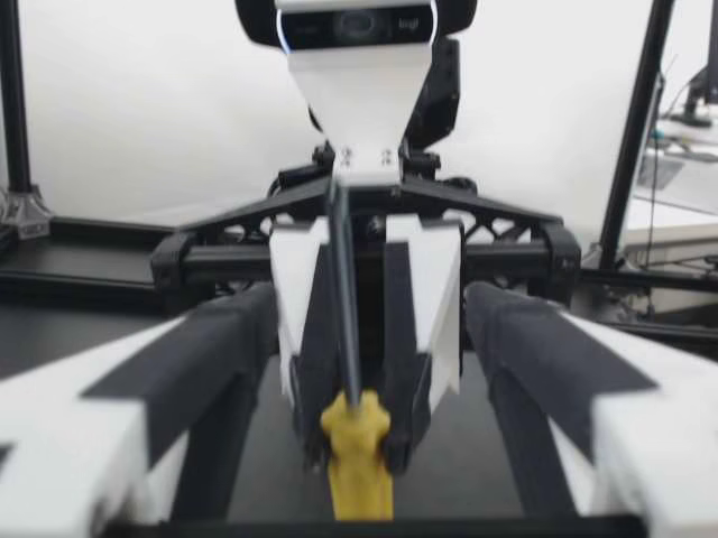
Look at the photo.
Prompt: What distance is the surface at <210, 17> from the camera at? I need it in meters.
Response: It's 0.859 m away.

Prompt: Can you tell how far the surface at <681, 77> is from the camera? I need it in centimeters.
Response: 181.2 cm or so.

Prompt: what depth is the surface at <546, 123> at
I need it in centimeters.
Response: I'd estimate 88.3 cm.

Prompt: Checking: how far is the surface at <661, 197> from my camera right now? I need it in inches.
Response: That's 46.8 in.

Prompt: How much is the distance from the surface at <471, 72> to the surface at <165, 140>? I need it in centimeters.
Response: Somewhere around 39.3 cm.

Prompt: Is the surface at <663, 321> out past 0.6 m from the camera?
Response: Yes.

